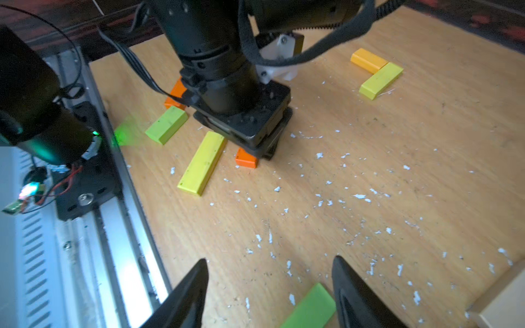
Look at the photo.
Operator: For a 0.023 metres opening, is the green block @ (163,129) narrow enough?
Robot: nope
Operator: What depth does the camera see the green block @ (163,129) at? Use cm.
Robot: About 28.4 centimetres from the camera.
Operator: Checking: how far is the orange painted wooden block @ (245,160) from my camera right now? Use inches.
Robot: The orange painted wooden block @ (245,160) sits about 10.0 inches away.
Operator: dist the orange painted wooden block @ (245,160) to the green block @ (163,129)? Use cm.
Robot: That's roughly 14.2 centimetres.
